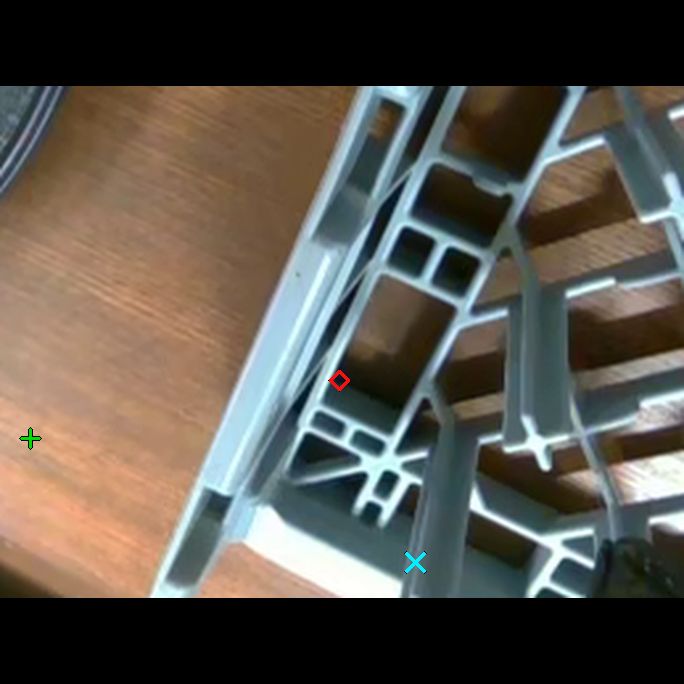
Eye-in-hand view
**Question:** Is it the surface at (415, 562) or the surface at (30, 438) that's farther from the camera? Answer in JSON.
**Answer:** {"answer": "surface at (30, 438)"}

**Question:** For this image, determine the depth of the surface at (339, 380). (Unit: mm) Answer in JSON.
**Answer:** {"answer_mm": 289}

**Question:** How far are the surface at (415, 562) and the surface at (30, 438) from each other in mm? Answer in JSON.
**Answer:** {"answer_mm": 184}

